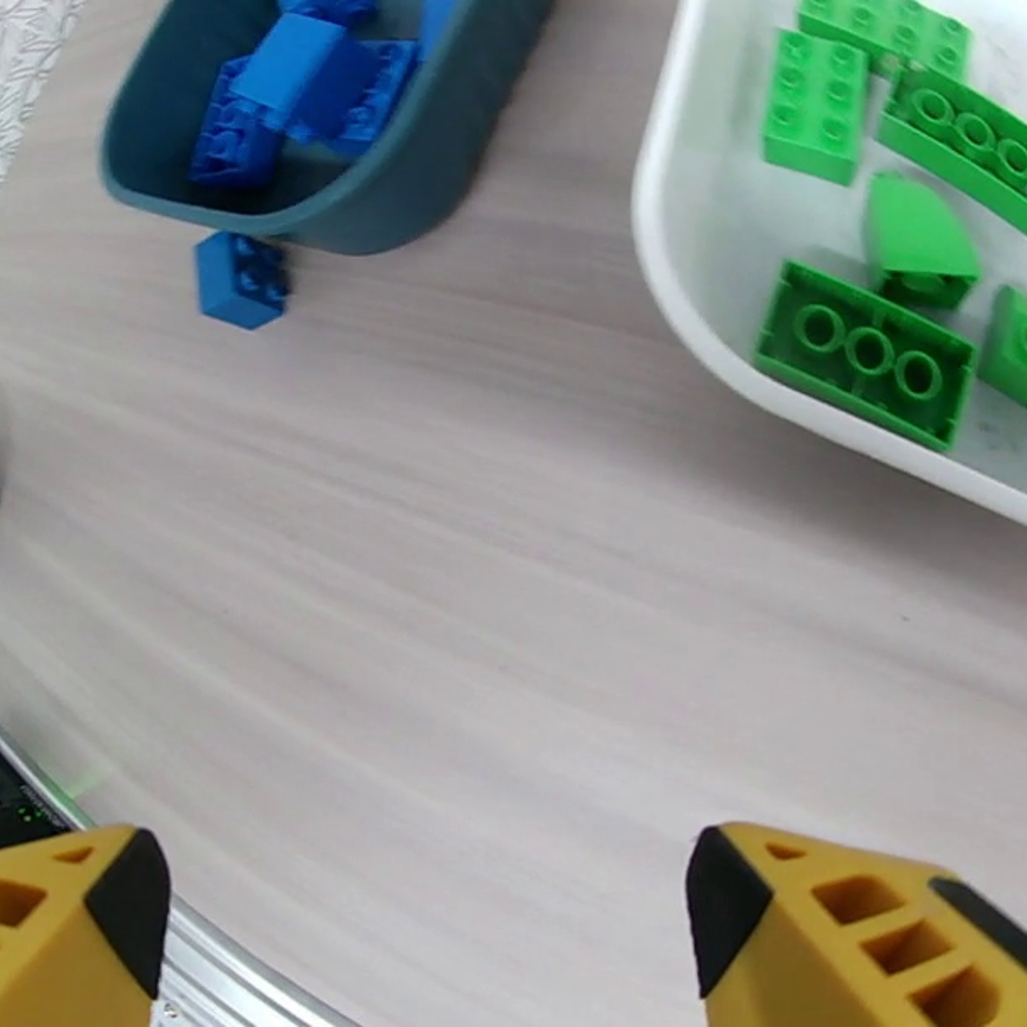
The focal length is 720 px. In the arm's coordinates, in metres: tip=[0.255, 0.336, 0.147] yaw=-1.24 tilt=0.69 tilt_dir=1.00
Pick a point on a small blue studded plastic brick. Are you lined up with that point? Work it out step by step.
Small blue studded plastic brick: at (242, 277)
Spot straight below the gripper: (648, 697)
Error right in the image ≈ -0.136 m
Error up in the image ≈ 0.148 m
Image right, in the arm's axes = (cos(yaw), sin(yaw)) = (cos(-1.24), sin(-1.24)) = (0.325, -0.946)
Image up, in the arm's axes = (-sin(yaw), cos(yaw)) = (0.946, 0.325)
Move = error right · image right + error up · image up = -0.136 · (0.325, -0.946) + 0.148 · (0.946, 0.325) = (0.096, 0.177) m
Goal = tip + move = (0.255, 0.336) + (0.096, 0.177) = (0.351, 0.513) m
Distance to move = √(0.096² + 0.177²) = 0.201 m
Lined up (within 0.02 m)? 0.201 ≥ 0.02, so no
